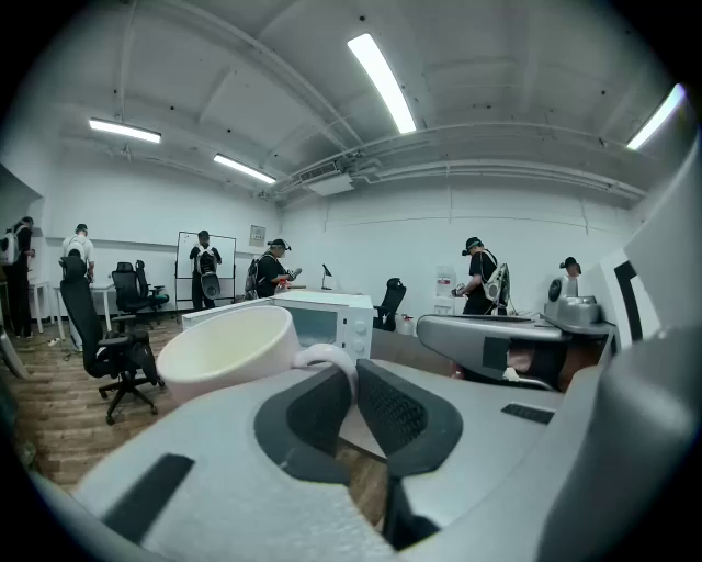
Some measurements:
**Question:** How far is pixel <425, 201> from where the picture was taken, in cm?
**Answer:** I'd estimate 262.2 cm.

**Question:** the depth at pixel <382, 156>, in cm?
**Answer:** Its depth is about 260.5 cm.

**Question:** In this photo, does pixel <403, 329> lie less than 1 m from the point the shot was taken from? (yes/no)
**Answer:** no

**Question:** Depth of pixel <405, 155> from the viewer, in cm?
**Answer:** Its depth is about 241.9 cm.

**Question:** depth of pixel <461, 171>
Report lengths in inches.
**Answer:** 76.1 in from the camera.

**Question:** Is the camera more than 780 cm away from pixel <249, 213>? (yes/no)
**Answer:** no

